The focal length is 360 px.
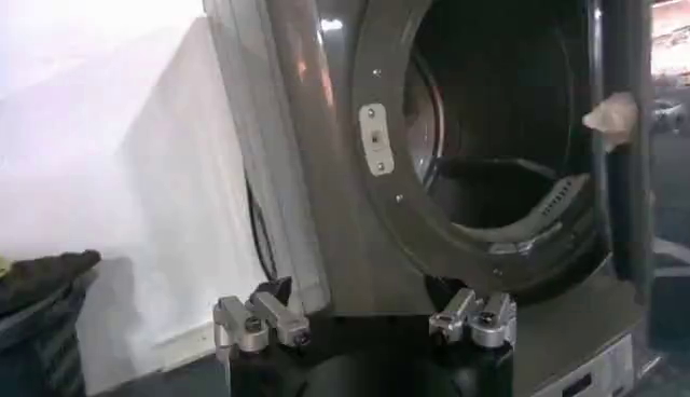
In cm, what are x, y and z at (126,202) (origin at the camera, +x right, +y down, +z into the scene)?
(-56.9, 0.9, 93.1)

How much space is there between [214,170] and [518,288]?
32.80 inches

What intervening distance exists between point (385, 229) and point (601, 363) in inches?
18.94

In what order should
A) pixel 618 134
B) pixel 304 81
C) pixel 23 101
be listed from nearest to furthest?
pixel 304 81
pixel 618 134
pixel 23 101

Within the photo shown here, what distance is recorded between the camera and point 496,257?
50.9 cm

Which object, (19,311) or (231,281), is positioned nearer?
(19,311)

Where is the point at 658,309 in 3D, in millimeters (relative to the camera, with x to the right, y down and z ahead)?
(593, 207, 666)

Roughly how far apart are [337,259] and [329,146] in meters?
0.133

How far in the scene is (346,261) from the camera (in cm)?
42.2

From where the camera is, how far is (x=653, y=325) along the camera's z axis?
66.6 centimetres

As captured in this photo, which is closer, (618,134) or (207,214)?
(618,134)

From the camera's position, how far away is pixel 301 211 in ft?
1.489

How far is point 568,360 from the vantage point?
1.849 feet

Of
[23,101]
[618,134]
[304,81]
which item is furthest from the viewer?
[23,101]

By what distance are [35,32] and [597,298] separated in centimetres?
130.2

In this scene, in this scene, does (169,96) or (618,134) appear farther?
(169,96)

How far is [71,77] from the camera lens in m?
0.863

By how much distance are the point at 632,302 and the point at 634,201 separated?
20.2 centimetres

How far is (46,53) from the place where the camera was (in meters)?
0.841

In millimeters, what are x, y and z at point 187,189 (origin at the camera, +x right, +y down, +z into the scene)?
(-436, -27, 993)

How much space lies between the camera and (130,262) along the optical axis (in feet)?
3.117

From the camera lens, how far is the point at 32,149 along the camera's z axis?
0.838 meters

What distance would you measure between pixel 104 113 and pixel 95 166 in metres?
0.136
